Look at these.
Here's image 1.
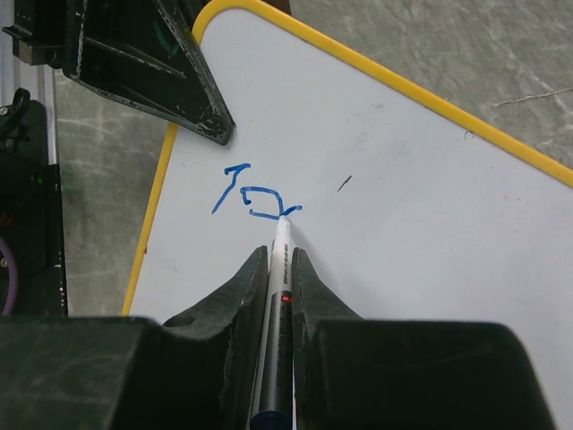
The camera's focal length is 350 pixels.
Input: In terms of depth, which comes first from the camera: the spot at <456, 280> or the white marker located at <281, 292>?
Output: white marker located at <281, 292>
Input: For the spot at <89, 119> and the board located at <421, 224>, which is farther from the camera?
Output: spot at <89, 119>
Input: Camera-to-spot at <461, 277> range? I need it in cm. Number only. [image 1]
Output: 18.0
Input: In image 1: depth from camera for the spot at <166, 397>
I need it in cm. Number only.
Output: 4.3
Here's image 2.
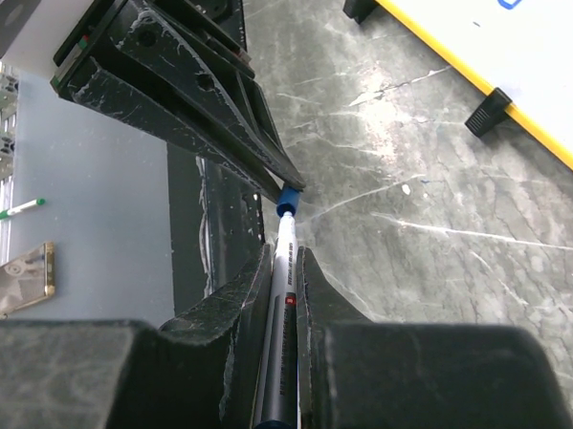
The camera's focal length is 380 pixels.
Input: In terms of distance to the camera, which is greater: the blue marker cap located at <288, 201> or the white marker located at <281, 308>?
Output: blue marker cap
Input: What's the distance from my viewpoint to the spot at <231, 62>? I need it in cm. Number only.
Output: 22.5
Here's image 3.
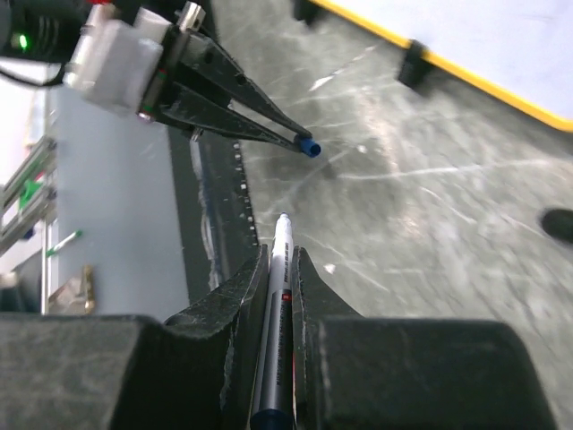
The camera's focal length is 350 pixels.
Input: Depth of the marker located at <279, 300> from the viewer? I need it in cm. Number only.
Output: 11.9
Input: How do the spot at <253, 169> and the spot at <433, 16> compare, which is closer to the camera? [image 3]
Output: spot at <433, 16>
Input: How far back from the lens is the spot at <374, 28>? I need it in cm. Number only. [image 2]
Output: 31.6
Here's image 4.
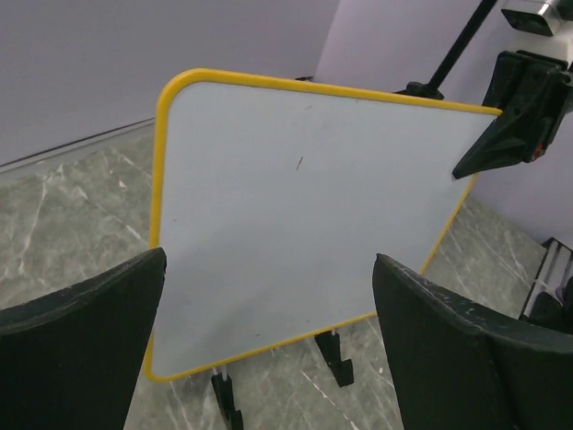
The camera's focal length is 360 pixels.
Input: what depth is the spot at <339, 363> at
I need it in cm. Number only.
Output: 46.6
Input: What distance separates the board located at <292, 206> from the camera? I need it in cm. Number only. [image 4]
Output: 28.7
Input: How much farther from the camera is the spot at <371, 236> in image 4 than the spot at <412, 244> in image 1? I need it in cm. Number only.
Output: 18.8
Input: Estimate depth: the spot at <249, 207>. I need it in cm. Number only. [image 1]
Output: 21.1
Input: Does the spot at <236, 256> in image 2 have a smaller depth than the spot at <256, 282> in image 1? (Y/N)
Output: N.
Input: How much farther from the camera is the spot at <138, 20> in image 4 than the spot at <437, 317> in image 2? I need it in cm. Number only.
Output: 30.6
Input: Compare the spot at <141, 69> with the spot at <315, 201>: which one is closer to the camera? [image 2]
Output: spot at <141, 69>
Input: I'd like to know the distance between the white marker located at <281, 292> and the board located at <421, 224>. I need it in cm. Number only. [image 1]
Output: 8.8
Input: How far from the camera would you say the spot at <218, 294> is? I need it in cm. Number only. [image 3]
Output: 9.6
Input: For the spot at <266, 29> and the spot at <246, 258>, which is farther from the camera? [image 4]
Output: spot at <266, 29>
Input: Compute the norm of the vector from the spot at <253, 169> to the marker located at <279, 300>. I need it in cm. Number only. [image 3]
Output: 27.6
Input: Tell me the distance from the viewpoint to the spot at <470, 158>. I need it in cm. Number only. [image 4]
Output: 36.7
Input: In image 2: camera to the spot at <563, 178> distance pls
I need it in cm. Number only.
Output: 22.9
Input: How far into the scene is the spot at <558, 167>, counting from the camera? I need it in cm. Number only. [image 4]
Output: 73.2
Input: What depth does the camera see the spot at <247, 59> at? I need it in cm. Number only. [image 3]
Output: 41.5
